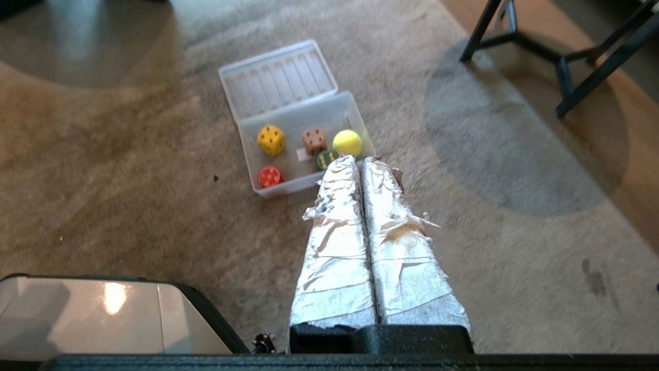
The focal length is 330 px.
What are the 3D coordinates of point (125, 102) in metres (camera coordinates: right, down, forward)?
(-0.526, -0.220, 0.848)

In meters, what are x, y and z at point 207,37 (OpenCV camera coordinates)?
(-0.343, -0.421, 0.922)

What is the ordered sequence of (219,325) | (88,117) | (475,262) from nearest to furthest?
(219,325)
(475,262)
(88,117)

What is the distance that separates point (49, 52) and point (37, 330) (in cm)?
83.8

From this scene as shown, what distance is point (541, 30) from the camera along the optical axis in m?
0.94

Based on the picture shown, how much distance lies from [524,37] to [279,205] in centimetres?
76.9

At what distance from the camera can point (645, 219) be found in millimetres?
743

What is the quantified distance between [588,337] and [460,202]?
14.36 inches

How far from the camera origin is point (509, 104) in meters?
0.84

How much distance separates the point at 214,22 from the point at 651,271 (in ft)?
4.06

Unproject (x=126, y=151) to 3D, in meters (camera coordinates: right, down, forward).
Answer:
(-0.492, -0.088, 0.799)

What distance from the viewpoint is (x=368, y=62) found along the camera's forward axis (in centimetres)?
88.9

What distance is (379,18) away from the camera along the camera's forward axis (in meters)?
0.95

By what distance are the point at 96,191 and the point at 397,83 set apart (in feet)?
2.56

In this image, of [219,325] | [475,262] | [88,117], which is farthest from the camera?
[88,117]

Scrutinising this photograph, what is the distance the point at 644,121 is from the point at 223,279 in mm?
1099

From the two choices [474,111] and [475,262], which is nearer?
[475,262]

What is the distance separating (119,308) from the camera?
17.01 inches

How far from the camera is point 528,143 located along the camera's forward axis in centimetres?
80.4

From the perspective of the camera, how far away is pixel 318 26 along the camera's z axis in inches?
36.84

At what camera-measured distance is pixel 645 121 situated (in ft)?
2.73

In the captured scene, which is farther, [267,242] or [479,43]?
[479,43]
